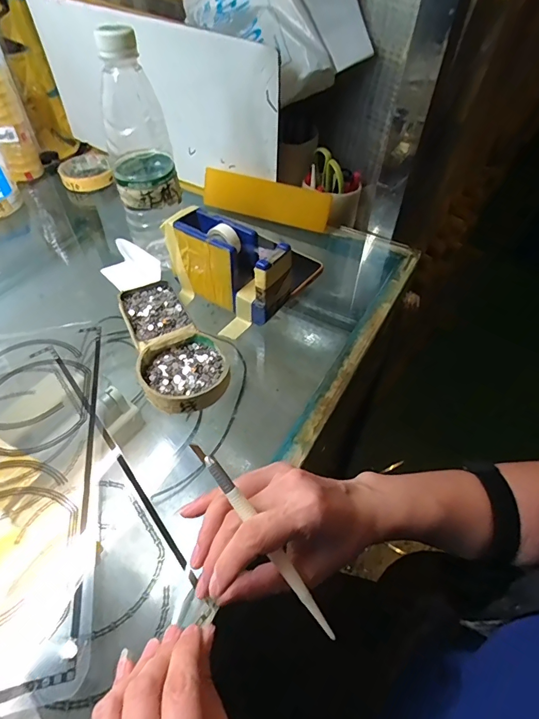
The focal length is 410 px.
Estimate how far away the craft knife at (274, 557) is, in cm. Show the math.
Edge pixels: (198, 445), (335, 638)
Physical size across the line of sight: about 14.6 cm
Size in the image = sqrt((335 - 198)^2 + (638 - 445)^2) = 237 px
Depth = focal length * physical size / size in the image = 410 * 14.6 / 237 = 25.3 cm
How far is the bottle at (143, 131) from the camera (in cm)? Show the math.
Edge pixels: (113, 24), (163, 268)
Physical size across the line of sight: about 25.7 cm
Size in the image = sqrt((163 - 113)^2 + (268 - 24)^2) = 249 px
Depth = focal length * physical size / size in the image = 410 * 25.7 / 249 = 42.3 cm
